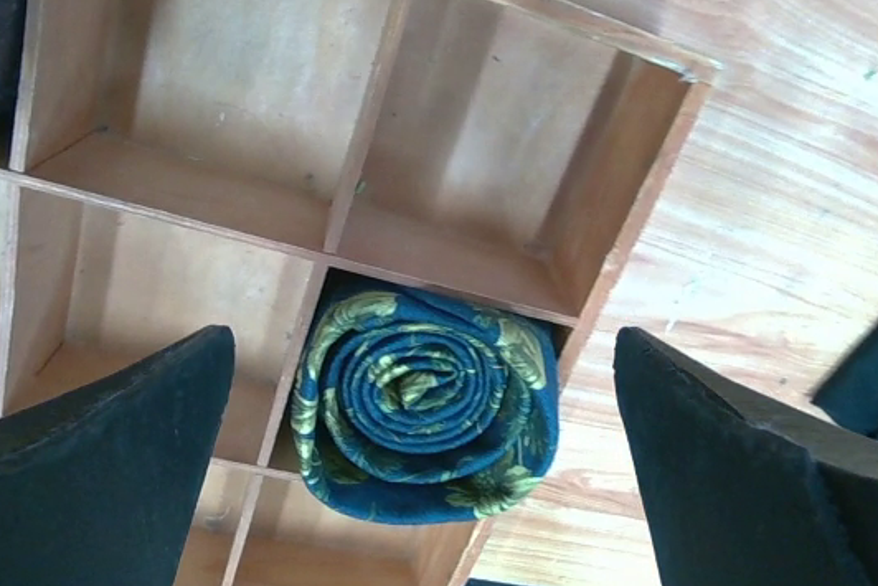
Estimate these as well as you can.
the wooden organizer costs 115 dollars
Question: What gripper opening do I need for the rolled blue-gold fabric at (429, 406), in cm?
Answer: 8.3 centimetres

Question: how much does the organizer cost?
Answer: 115 dollars

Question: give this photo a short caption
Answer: rolled floral cloth in a wooden organizer

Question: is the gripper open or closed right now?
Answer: it's open, with a wide gap between the fingers.

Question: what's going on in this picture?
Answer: a rolled-up blue cloth with a yellowish floral pattern sits in one compartment of a wooden divided box, with dark gripper fingers on either side.

